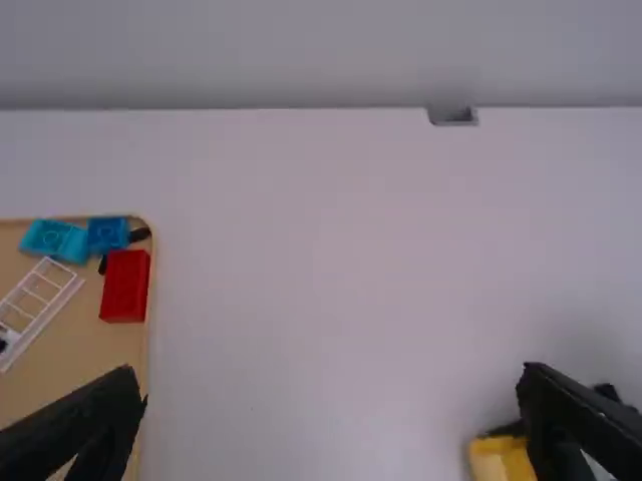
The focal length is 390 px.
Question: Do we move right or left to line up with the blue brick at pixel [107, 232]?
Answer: left

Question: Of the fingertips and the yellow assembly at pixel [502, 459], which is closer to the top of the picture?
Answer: the fingertips

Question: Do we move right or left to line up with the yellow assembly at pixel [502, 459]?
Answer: right

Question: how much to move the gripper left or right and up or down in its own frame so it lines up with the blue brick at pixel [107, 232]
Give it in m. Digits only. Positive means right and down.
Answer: [-0.212, 0.081]

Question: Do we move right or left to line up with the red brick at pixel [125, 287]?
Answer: left

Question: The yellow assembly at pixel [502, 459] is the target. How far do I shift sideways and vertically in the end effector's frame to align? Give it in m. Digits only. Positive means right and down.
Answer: [0.134, 0.212]

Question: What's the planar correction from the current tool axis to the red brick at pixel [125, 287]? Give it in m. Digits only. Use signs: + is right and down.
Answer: [-0.185, 0.118]

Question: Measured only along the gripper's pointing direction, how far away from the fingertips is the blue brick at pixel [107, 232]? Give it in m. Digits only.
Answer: 0.267

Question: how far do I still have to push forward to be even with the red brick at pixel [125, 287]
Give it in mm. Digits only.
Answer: 230

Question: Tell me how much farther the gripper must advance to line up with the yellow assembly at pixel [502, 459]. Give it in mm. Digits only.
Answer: 128

